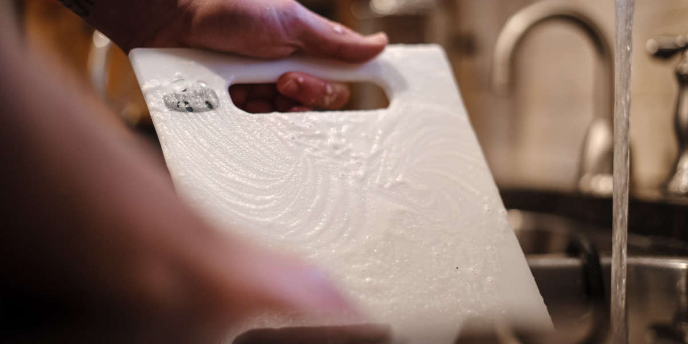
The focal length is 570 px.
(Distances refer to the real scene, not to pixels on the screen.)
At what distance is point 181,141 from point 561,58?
0.95m

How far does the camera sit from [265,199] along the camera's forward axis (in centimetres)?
38

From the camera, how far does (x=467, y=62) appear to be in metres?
1.50

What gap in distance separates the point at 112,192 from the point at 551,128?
1056 mm

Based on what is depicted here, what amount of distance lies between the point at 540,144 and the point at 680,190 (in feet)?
1.85

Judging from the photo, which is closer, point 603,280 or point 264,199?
point 264,199

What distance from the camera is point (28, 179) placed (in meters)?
0.26

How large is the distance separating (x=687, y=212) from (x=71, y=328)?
63cm

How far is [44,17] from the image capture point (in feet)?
5.23

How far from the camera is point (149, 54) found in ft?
1.38

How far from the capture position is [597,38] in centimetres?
81

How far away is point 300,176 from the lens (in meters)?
0.40

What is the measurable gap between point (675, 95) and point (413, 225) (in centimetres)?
62

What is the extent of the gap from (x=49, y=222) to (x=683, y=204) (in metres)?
0.64

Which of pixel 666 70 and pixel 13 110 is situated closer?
pixel 13 110

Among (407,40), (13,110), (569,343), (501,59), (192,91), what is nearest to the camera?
(13,110)

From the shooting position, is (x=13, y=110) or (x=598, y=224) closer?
(x=13, y=110)

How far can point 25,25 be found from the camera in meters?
1.16

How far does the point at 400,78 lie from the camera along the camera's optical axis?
0.47 meters

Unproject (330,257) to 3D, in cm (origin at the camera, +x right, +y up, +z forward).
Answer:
(-1, -5, 36)

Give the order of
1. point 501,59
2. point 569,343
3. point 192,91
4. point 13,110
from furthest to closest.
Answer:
point 501,59 → point 192,91 → point 569,343 → point 13,110

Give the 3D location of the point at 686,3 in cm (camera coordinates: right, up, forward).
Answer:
(47, 23, 78)

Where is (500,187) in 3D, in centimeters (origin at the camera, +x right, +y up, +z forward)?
(29, -3, 104)
